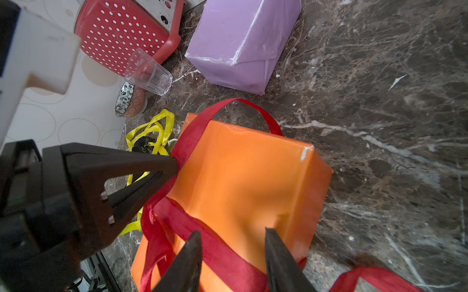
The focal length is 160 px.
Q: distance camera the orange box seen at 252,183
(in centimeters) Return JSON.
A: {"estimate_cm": 11.5}
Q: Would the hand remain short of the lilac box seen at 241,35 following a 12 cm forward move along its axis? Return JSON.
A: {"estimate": true}
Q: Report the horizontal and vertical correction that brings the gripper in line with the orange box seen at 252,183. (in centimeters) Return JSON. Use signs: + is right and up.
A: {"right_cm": 1.3, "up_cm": 1.4}
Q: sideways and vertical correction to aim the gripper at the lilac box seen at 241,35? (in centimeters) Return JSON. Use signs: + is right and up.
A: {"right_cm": 0.9, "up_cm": 11.0}
